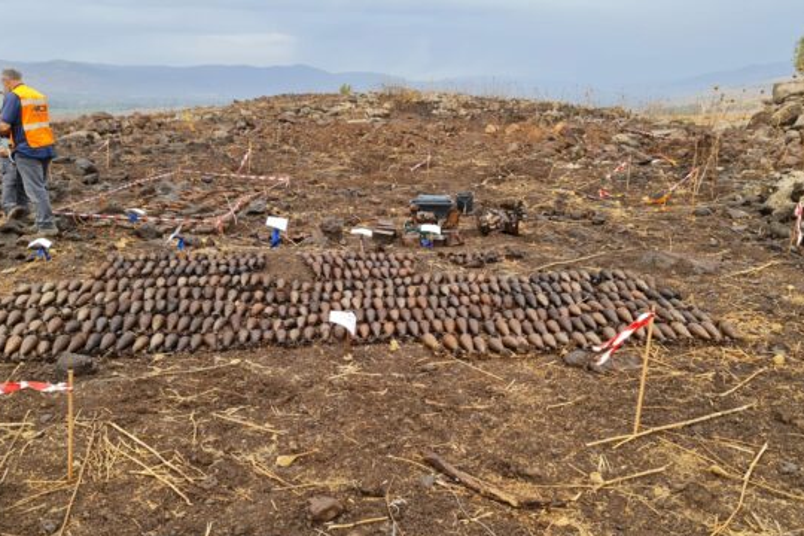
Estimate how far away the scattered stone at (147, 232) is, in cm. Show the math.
Edge pixels: (134, 233), (161, 233)
Physical span ≈ 35.0 cm
Span in the image = 161 − 134 = 27 px
Focal length ≈ 610 px
Distance from the camera = focal length × physical span ÷ span in the image = 610 × 35.0 ÷ 27 = 790.7 cm
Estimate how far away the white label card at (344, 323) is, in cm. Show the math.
Edge pixels: (329, 313), (356, 330)
Physical span ≈ 28.5 cm
Span in the image = √((356 − 329)² + (330 − 313)²) = 32 px
Distance from the camera = focal length × physical span ÷ span in the image = 610 × 28.5 ÷ 32 = 543.3 cm
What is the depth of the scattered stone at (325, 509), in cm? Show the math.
Edge pixels: (307, 508), (344, 508)
Physical span ≈ 20.9 cm
Span in the image = 344 − 307 = 37 px
Distance from the camera = focal length × physical span ÷ span in the image = 610 × 20.9 ÷ 37 = 344.6 cm
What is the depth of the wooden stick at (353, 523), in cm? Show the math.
Edge pixels: (326, 528), (388, 519)
Physical span ≈ 34.6 cm
Span in the image = √((388 − 326)² + (528 − 519)²) = 63 px
Distance from the camera = focal length × physical span ÷ span in the image = 610 × 34.6 ÷ 63 = 335.0 cm
